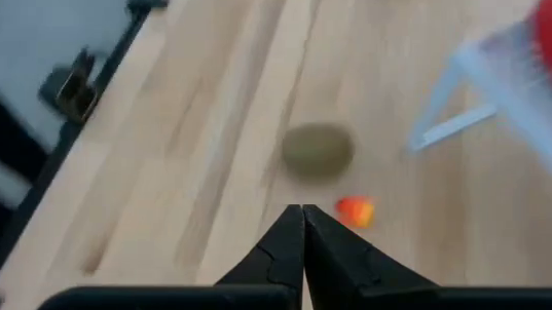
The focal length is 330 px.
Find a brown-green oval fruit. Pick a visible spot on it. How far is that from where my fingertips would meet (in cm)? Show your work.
Where the fingertips would meet: pixel (300, 218), depth ≈ 10.9 cm
Brown-green oval fruit: pixel (318, 143), depth ≈ 30.7 cm
Ahead = object depth - fingertip depth = 30.7 - 10.9 = 19.8 cm
Right of the fingertips ≈ 3.6 cm
Down from the fingertips ≈ -3.6 cm
Total distance = √(ahead² + right² + down²) = √(19.8² + 3.6² + (-3.6)²) = 20.4 cm
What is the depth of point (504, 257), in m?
0.29
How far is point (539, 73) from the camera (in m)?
0.21
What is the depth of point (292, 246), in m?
0.07
